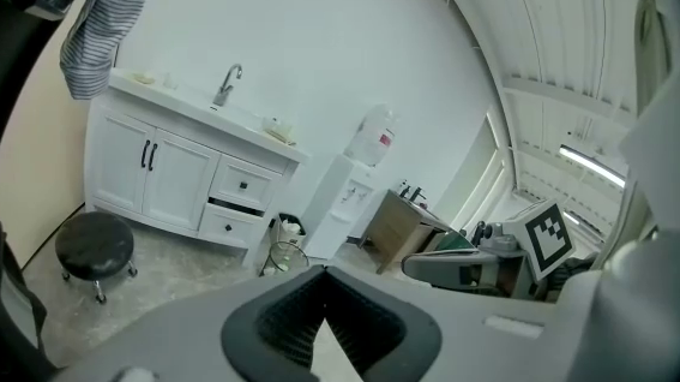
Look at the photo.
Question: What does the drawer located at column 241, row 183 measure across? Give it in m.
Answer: Approx. 0.282 meters.

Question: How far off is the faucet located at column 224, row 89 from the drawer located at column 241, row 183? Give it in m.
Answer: Approx. 0.567 meters.

